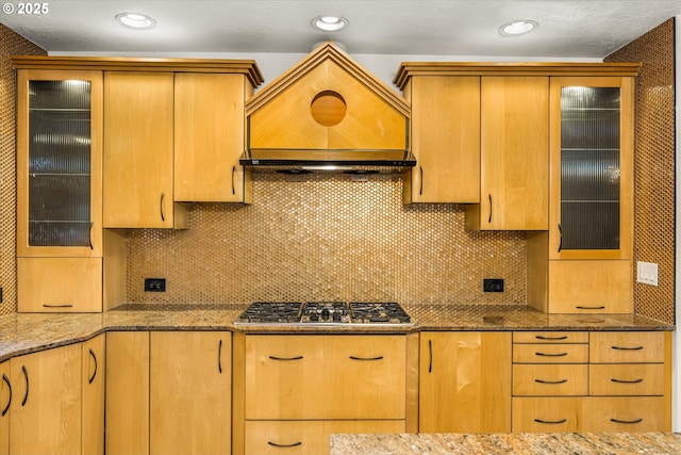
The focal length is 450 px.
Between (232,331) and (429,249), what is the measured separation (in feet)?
4.61

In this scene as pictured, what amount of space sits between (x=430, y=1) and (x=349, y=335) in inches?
70.6

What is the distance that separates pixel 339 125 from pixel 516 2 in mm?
1130

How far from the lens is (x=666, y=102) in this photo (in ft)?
8.30

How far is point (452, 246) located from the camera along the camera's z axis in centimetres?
307

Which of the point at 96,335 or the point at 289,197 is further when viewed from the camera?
the point at 289,197

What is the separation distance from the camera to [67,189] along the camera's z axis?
2.69m

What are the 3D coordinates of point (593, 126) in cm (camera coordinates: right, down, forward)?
(154, -62, 276)

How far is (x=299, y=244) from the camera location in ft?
10.1

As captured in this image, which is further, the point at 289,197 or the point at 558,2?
the point at 289,197

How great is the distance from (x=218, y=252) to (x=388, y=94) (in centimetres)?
151

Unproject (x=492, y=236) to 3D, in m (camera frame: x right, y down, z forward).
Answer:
(1.03, 0.06, 3.08)

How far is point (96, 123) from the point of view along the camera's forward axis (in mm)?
2691

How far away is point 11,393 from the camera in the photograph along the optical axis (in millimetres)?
1944

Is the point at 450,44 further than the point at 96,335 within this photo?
Yes

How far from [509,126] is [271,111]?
144cm

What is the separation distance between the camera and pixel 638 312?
2.73 meters

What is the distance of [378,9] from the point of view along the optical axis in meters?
2.44

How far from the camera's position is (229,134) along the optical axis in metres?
2.71

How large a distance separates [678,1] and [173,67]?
276cm

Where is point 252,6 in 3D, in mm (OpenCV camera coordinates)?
(-468, -1175, 2412)
